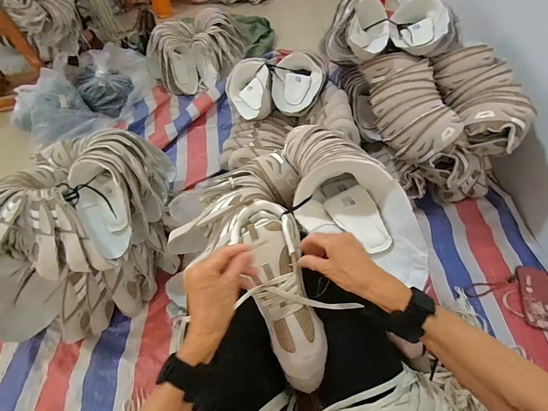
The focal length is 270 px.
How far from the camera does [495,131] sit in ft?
2.075

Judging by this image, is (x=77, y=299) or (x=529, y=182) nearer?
(x=77, y=299)

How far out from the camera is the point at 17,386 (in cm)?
64.3

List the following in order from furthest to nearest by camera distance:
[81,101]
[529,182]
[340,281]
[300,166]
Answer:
1. [81,101]
2. [529,182]
3. [300,166]
4. [340,281]

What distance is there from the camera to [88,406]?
2.051 ft

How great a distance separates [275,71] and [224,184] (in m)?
0.530

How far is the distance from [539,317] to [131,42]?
193.9 centimetres

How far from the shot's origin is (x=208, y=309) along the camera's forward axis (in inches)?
11.78

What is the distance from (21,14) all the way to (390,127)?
1.360 meters

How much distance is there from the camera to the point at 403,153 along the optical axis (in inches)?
27.85

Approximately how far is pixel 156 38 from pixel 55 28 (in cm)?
36.7

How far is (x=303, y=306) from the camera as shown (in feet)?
1.288

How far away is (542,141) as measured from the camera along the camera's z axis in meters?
0.727

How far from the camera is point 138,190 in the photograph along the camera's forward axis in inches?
28.19

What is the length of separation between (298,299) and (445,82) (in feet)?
2.491

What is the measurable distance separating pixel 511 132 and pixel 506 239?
0.338 m

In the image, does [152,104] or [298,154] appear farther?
[152,104]

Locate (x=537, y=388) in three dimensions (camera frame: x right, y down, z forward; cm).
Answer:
(22.8, 15.9, 23.7)

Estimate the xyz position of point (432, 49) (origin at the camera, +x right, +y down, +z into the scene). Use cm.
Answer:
(43.8, -43.1, 75.8)

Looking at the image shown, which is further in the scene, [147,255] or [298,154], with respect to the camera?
[147,255]

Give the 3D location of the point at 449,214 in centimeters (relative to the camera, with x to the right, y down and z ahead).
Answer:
(53.0, 2.6, 83.0)

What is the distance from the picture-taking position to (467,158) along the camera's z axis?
720 millimetres

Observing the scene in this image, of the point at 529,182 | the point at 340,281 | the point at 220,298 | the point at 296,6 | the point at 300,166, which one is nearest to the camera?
the point at 220,298
